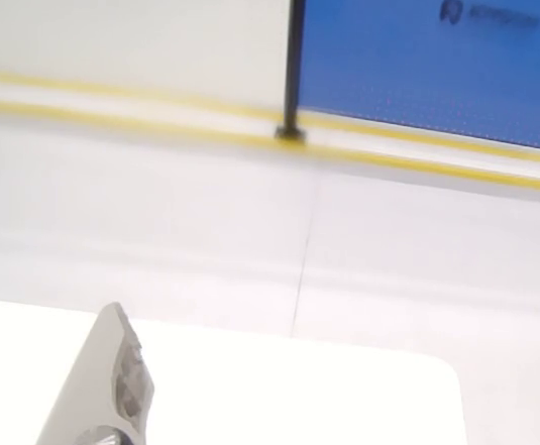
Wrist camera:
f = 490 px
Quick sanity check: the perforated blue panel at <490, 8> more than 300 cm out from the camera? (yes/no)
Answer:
No
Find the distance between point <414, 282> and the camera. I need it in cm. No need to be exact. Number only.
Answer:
149
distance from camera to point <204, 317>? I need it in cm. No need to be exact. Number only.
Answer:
139
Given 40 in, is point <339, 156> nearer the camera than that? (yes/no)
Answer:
No
